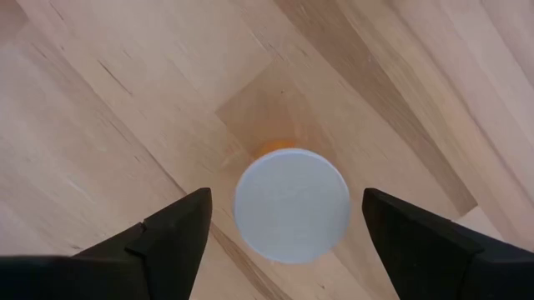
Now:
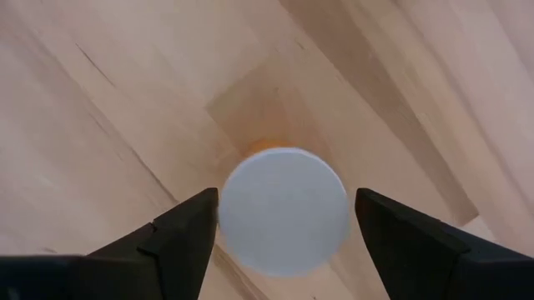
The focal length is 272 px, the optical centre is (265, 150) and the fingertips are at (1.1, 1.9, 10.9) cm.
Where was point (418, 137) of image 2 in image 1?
[418, 134]
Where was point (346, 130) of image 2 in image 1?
[349, 130]
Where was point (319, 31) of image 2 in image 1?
[319, 37]
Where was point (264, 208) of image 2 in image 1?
[274, 204]
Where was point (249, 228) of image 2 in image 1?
[262, 222]
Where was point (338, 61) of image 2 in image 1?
[338, 65]
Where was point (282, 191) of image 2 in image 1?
[290, 189]
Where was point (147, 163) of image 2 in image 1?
[164, 167]
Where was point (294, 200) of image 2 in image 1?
[301, 196]
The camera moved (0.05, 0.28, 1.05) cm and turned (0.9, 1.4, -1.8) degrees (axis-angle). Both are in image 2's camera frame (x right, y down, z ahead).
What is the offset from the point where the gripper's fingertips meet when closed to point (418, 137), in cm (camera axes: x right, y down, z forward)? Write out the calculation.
Same point in image 1: (418, 134)
Lens distortion: small
Corrected for the turn = (418, 134) rotated by (-0.9, -1.4, 1.8) degrees = (410, 143)
Disparity in x = 410 - 418 = -8 px, too small to triangulate
Depth by eye ≈ 15.5 cm
Right of the camera = (x - centre x) × depth / focal length = (418 - 265) × 15.5 / 272 = 8.7 cm
Down from the camera = (y - centre y) × depth / focal length = (137 - 150) × 15.5 / 272 = -0.7 cm
Offset = (right, down, depth) - fingertips = (8.7, -0.7, 15.5) - (1.1, 1.9, 10.9) = (7.6, -2.6, 4.6) cm
Would the fingertips close on that exact spot? no
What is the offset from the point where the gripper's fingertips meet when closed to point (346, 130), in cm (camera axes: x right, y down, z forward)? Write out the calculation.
Same point in image 1: (349, 130)
Lens distortion: small
Corrected for the turn = (349, 130) rotated by (-0.9, -1.4, 1.8) degrees = (342, 137)
Disparity in y = 137 - 130 = 7 px, too small to triangulate
Depth by eye ≈ 15.4 cm
Right of the camera = (x - centre x) × depth / focal length = (346 - 265) × 15.4 / 272 = 4.6 cm
Down from the camera = (y - centre y) × depth / focal length = (130 - 150) × 15.4 / 272 = -1.1 cm
Offset = (right, down, depth) - fingertips = (4.6, -1.1, 15.4) - (1.1, 1.9, 10.9) = (3.5, -3.0, 4.5) cm
Would the fingertips close on that exact spot? no
